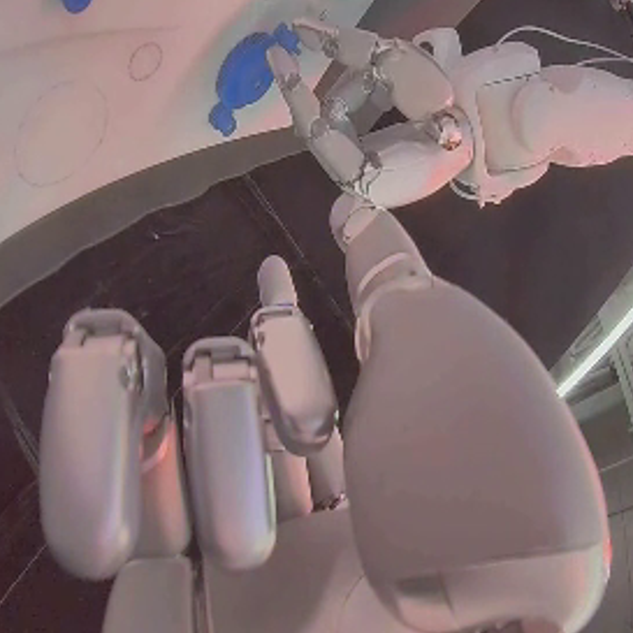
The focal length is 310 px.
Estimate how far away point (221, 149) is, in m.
0.302
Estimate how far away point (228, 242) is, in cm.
87.4
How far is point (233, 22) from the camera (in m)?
0.175
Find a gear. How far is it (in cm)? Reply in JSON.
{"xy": [244, 75], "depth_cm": 21.5}
